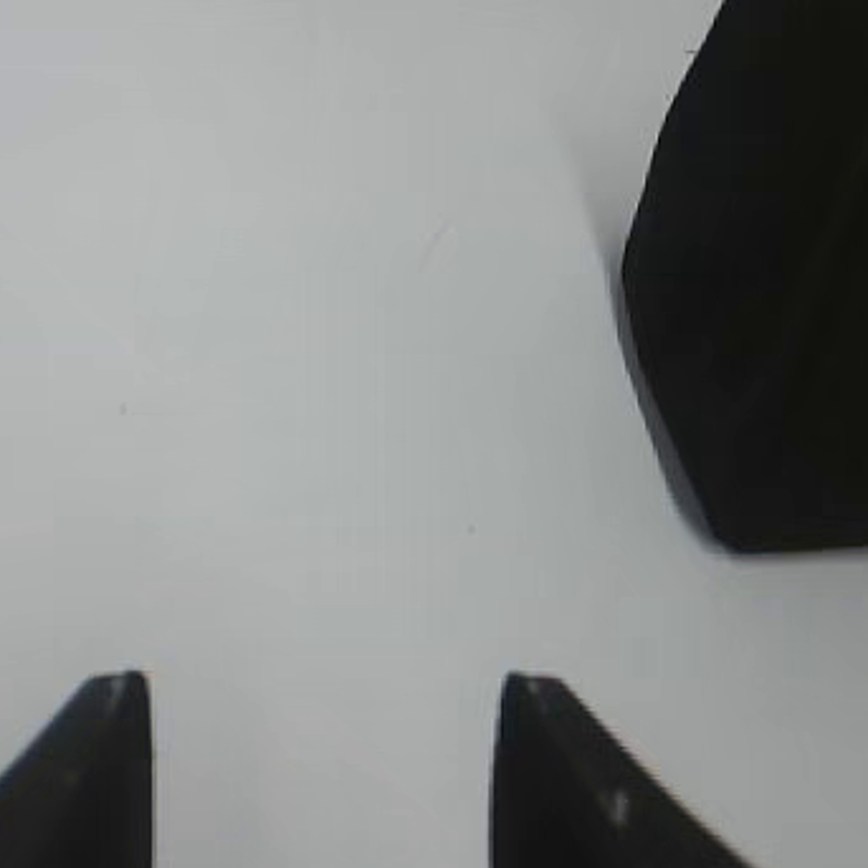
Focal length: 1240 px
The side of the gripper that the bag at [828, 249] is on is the right.
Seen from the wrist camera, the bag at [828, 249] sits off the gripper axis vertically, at 0.8 centimeters up.
